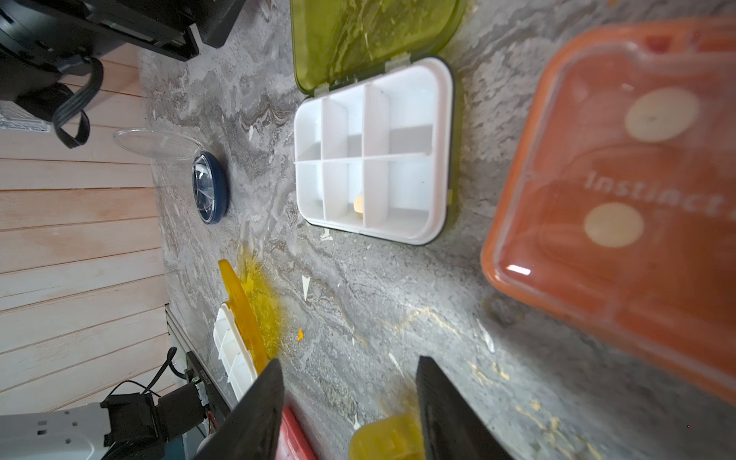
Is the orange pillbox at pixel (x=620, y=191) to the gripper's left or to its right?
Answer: Right
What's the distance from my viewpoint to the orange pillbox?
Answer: 6.5 cm
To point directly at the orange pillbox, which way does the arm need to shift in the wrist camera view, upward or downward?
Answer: Up
